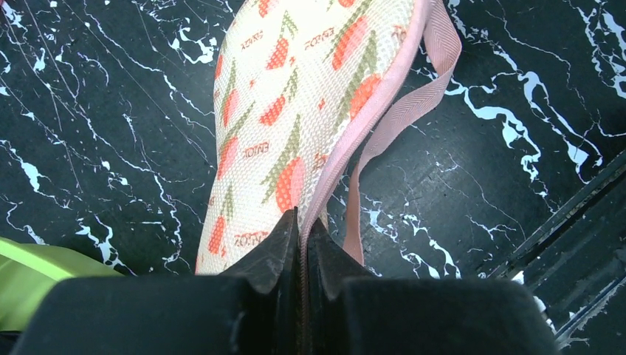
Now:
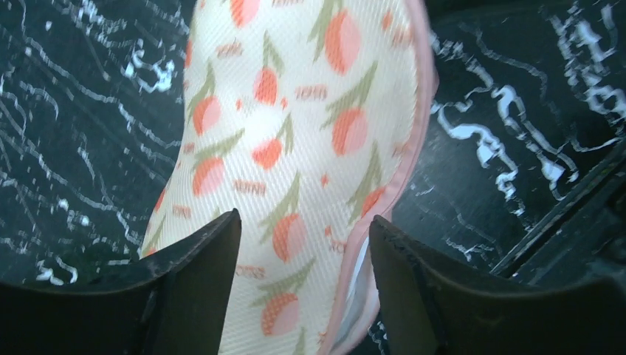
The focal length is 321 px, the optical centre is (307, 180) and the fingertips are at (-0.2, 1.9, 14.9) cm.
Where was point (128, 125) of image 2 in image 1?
[170, 94]
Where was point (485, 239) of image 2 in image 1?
[509, 218]
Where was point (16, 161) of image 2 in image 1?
[67, 123]
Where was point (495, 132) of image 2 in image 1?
[520, 114]
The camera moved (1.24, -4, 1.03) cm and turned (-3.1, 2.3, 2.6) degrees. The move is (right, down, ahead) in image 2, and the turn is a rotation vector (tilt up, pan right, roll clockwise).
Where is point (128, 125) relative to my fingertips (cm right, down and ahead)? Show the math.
Same point in image 1: (170, 94)
Lens distortion: small
Without the rotation = (170, 94) rotated by (3.1, -2.3, -2.6) degrees = (148, 80)
Shift in y = 80 − 125 = -45 px
Pixels from centre = 80 − 180 = -100 px
Depth = (focal length × move down − pixels from centre × move ahead) ÷ shift = (321 × (-4) − (-100) × 1.03) ÷ (-45) = (-1284 − (-103)) ÷ (-45) = -1181 ÷ (-45) = 26.2 cm
Right of the camera ≈ -14.8 cm
Down from the camera ≈ -4.6 cm
Offset = (right, down, depth) − fingertips = (-14.8, -4.6, 26.2) − (-0.2, 1.9, 14.9) = (-14.6, -6.5, 11.3) cm
Would the fingertips close on that exact spot? no
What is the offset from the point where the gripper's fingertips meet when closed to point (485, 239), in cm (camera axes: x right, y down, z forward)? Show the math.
Same point in image 1: (509, 218)
Lens distortion: small
Without the rotation = (509, 218) rotated by (3.1, -2.3, -2.6) degrees = (492, 191)
Shift in y = 191 − 239 = -48 px
Pixels from centre = 191 − 180 = 11 px
Depth = (focal length × move down − pixels from centre × move ahead) ÷ shift = (321 × (-4) − 11 × 1.03) ÷ (-48) = (-1284 − 11.33) ÷ (-48) = -1295.33 ÷ (-48) = 27.0 cm
Right of the camera ≈ 15.2 cm
Down from the camera ≈ 5.0 cm
Offset = (right, down, depth) − fingertips = (15.2, 5.0, 27.0) − (-0.2, 1.9, 14.9) = (15.4, 3.1, 12.1) cm
Would the fingertips close on that exact spot? no
